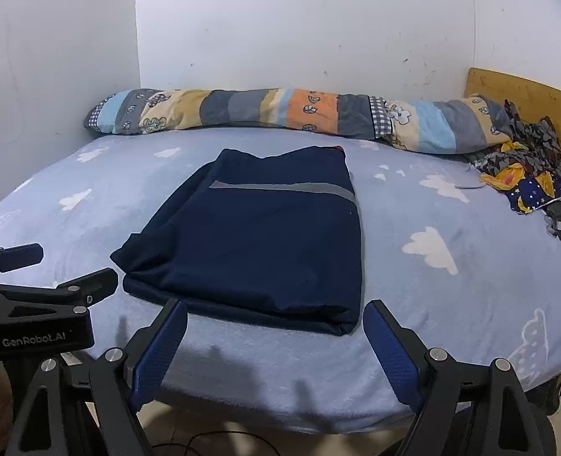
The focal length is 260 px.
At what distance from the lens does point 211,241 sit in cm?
28.5

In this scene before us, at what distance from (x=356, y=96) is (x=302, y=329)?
0.796m

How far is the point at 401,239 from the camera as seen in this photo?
349 millimetres

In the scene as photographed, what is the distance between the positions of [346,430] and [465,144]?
0.841 metres

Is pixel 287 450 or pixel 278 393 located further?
pixel 287 450

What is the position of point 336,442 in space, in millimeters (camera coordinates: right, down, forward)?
(128, 466, 404)

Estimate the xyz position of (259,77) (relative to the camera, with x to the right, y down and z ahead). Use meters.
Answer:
(-0.105, -0.780, 1.161)

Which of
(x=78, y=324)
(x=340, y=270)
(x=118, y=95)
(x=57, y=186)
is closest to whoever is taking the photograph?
(x=78, y=324)

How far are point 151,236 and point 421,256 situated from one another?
1.146ft

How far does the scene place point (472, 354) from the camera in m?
0.196

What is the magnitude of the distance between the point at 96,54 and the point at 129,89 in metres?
0.339

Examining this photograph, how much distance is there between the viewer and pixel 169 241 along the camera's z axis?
280mm

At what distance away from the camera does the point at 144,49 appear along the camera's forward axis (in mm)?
1057

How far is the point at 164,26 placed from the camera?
98.1cm

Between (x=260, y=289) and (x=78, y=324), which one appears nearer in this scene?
(x=78, y=324)

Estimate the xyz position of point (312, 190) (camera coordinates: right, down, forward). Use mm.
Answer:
(43, -50, 342)

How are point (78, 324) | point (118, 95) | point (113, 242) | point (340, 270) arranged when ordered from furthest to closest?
point (118, 95), point (113, 242), point (340, 270), point (78, 324)

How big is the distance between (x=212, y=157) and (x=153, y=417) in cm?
63.5

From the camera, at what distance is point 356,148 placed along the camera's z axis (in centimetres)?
69.5

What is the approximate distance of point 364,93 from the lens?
115.7cm

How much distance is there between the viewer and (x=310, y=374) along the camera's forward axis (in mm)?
212

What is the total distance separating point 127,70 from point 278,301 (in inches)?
58.77
